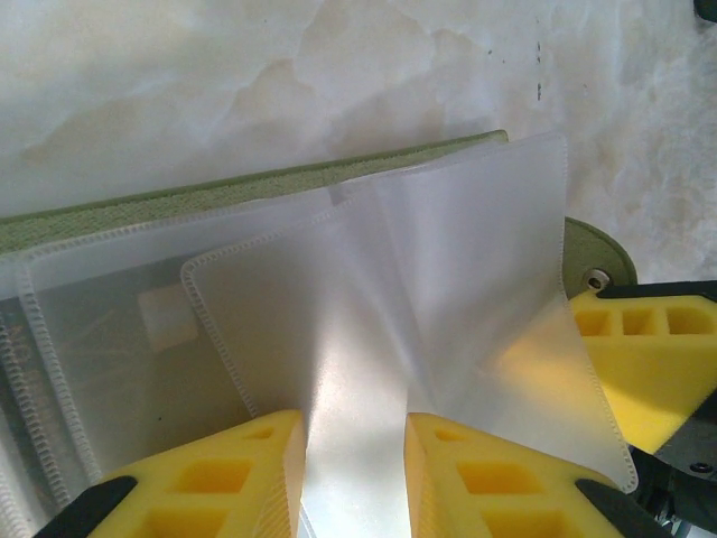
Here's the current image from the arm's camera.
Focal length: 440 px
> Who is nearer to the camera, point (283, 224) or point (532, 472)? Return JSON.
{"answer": "point (532, 472)"}
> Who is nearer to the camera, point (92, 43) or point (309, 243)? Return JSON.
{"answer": "point (92, 43)"}
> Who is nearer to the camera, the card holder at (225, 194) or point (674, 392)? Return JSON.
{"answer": "card holder at (225, 194)"}
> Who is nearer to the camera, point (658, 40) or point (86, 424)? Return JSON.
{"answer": "point (86, 424)"}
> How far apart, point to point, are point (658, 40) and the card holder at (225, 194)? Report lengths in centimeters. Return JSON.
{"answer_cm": 26.6}
